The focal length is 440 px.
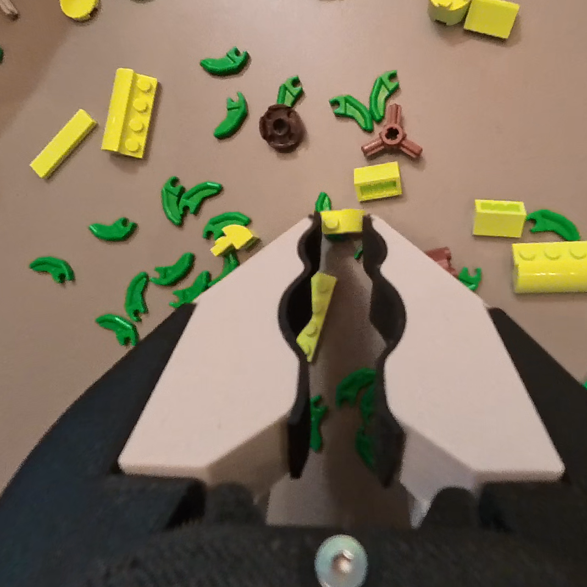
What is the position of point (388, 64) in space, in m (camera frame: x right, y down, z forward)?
(0.037, -0.086, 0.154)

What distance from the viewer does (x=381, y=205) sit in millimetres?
157

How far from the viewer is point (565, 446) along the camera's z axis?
0.06m

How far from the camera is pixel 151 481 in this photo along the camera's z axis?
0.222 ft

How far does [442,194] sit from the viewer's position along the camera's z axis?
15.1cm

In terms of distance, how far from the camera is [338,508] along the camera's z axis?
6.54 inches

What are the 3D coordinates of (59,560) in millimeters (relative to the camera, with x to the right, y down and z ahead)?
(-27, 31, 61)

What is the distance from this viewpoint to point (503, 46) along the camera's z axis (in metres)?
0.14

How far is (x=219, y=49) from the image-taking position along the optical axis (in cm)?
17.2

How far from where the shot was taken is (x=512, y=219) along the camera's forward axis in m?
0.14

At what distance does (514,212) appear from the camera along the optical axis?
0.14 metres
